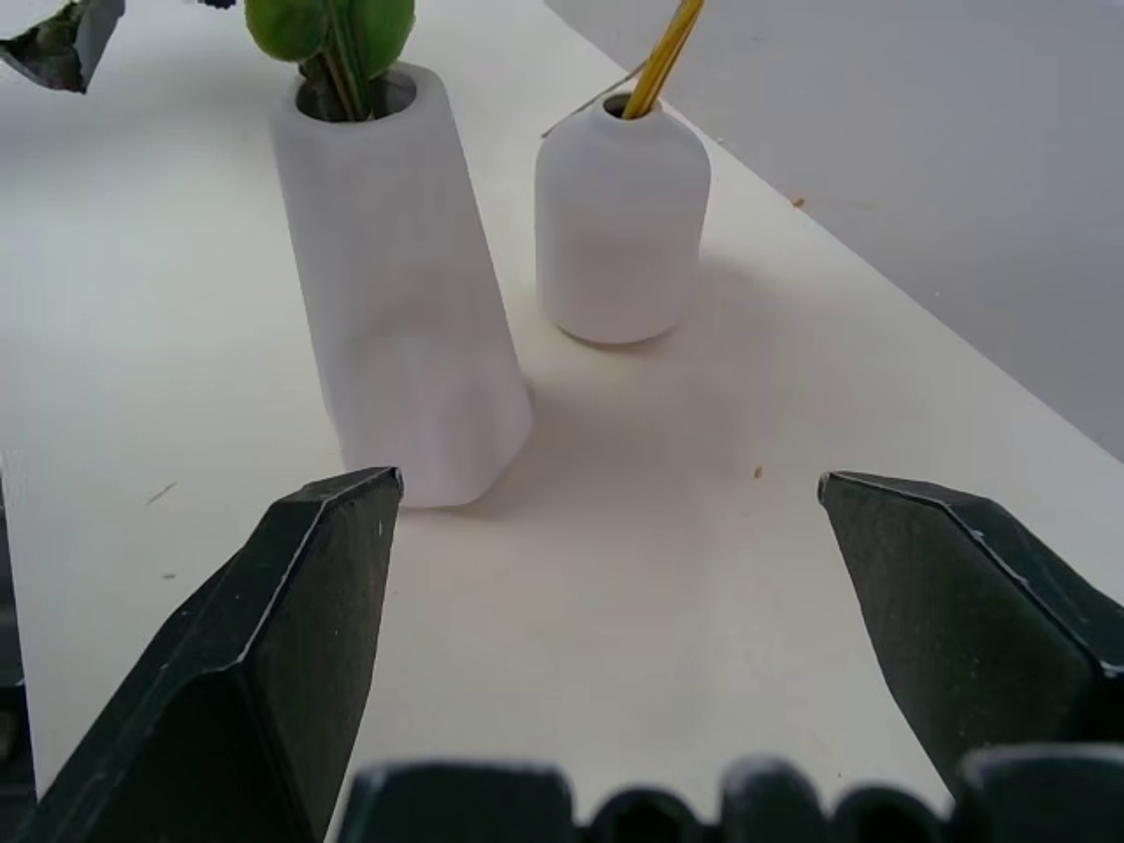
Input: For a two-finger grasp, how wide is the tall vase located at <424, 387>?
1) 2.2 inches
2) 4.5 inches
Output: 1)
